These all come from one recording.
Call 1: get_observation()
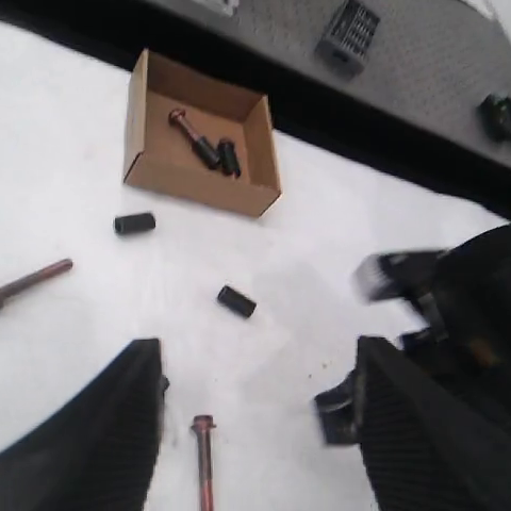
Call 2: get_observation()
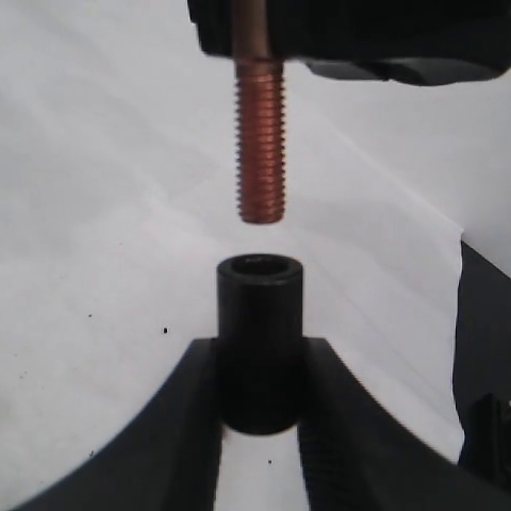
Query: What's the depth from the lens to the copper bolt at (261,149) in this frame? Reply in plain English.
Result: Close to 10cm.
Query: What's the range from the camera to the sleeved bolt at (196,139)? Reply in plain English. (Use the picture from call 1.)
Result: About 56cm.
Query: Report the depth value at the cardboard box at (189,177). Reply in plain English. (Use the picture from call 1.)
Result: I'd say 49cm.
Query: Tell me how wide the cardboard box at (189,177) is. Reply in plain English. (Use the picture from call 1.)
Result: My estimate is 16cm.
